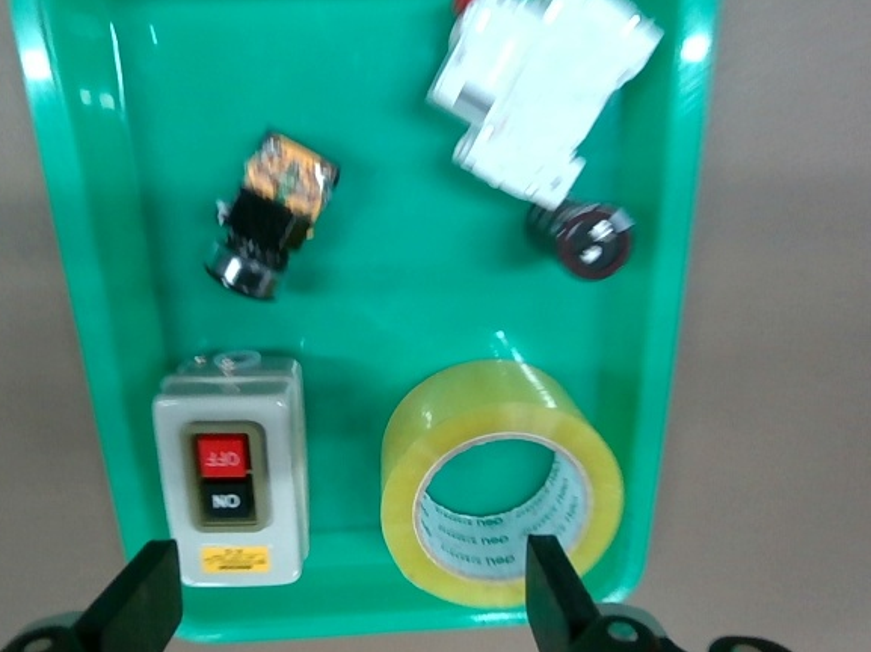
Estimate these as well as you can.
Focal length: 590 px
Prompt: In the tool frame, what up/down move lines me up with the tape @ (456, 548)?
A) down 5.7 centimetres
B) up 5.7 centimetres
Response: A) down 5.7 centimetres

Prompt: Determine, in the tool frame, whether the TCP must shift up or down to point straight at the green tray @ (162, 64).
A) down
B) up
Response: B) up

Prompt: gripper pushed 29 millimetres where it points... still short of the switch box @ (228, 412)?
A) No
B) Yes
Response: B) Yes

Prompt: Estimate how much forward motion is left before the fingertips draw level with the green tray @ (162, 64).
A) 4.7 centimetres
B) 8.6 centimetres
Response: B) 8.6 centimetres

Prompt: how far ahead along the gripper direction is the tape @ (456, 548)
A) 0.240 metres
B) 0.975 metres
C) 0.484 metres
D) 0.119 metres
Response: D) 0.119 metres

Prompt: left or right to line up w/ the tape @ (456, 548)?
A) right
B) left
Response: A) right

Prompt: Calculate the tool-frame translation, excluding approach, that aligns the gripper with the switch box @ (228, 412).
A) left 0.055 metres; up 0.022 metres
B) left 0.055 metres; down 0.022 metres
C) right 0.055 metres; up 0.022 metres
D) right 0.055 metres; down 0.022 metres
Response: A) left 0.055 metres; up 0.022 metres

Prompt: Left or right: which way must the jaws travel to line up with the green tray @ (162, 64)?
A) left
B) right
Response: A) left

